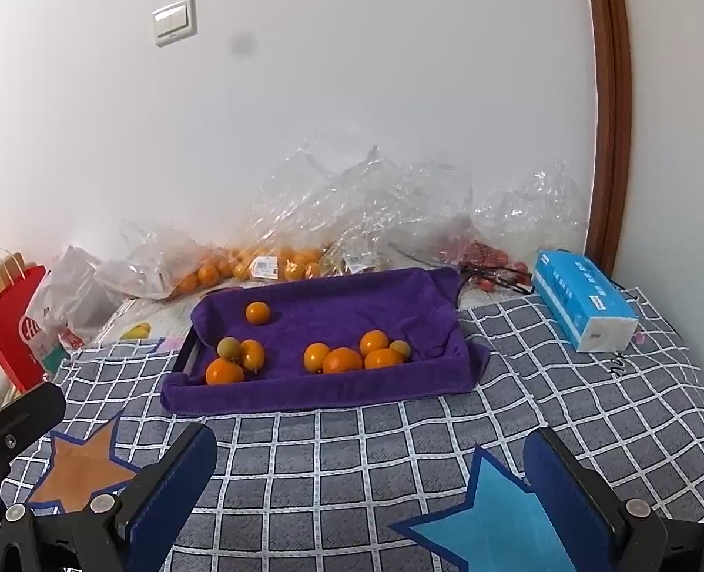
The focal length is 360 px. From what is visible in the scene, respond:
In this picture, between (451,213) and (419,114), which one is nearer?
(451,213)

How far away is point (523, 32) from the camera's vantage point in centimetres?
47.5

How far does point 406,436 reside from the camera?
305 millimetres

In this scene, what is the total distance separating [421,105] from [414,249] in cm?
26.0

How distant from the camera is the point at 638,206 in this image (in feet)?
1.646

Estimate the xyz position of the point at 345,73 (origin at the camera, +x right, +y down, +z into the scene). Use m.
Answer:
(-0.015, -0.364, 0.541)

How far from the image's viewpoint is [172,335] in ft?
1.634

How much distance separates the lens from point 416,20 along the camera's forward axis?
488 millimetres

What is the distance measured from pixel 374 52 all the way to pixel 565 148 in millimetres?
390

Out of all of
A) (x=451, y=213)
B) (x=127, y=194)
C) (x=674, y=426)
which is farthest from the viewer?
(x=127, y=194)

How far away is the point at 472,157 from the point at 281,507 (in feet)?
1.987

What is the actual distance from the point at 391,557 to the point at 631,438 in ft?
0.821

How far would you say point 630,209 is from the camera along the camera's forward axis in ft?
1.723

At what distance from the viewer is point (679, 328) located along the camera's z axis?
1.338ft

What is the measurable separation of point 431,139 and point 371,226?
0.664 feet

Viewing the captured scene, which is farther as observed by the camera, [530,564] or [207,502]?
[207,502]

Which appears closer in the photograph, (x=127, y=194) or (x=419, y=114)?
(x=419, y=114)

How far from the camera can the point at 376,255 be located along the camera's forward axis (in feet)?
1.815

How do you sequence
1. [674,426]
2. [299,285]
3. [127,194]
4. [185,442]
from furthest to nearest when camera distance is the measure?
[127,194] → [299,285] → [674,426] → [185,442]

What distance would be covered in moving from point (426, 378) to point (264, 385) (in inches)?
6.38

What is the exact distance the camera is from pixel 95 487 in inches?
10.22

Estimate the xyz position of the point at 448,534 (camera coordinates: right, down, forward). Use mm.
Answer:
(70, 181, 214)

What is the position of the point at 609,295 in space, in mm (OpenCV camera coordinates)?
(316, 3, 364)
